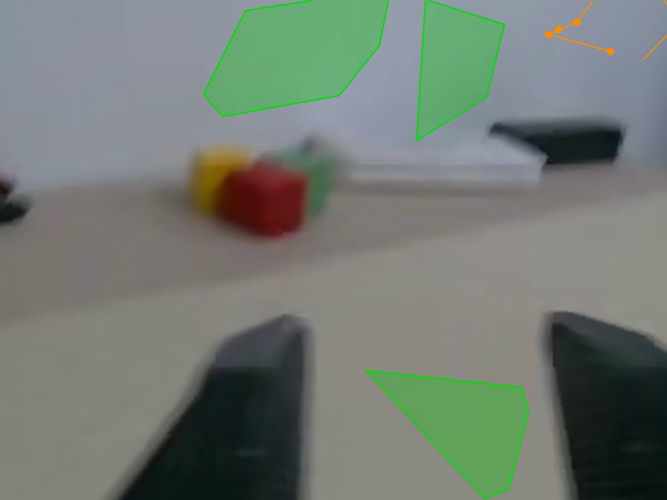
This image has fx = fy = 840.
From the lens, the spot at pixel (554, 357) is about 105mm away.
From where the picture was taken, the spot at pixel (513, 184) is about 768mm away.
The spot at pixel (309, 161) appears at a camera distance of 622mm.
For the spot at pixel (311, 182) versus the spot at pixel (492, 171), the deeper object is the spot at pixel (492, 171).
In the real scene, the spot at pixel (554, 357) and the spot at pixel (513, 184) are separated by 681mm, point to point.
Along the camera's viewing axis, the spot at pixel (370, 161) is 709mm out.
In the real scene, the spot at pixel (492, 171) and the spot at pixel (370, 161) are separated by 120mm, point to point.
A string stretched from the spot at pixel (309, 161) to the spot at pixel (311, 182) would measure 17mm.
